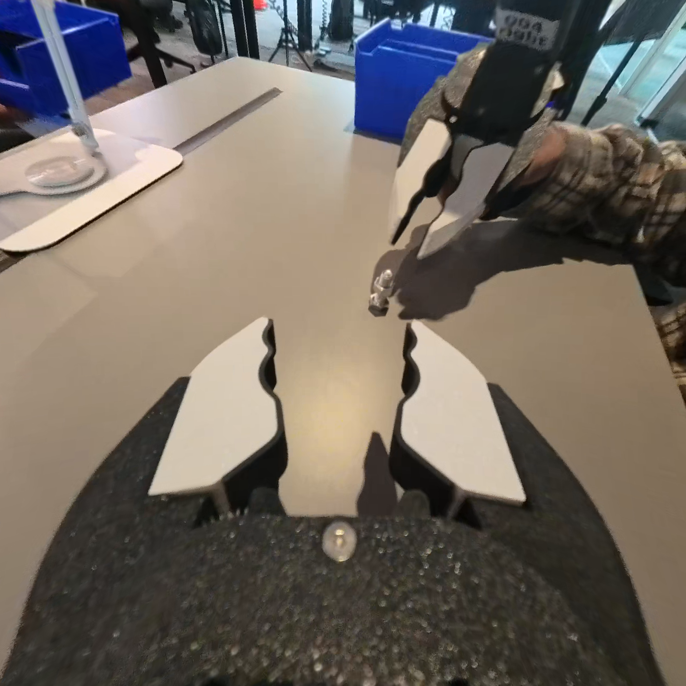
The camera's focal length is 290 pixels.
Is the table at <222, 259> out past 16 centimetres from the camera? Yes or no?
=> yes
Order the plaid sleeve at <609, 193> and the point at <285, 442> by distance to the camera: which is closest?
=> Looks like the point at <285, 442>.
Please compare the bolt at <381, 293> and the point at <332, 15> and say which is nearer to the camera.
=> It looks like the bolt at <381, 293> is nearer.
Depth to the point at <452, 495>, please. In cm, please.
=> About 6 centimetres.
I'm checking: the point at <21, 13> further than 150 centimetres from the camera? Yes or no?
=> no
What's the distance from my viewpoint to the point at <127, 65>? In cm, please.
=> Looks like 81 centimetres.
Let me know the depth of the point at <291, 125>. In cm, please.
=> Around 47 centimetres.
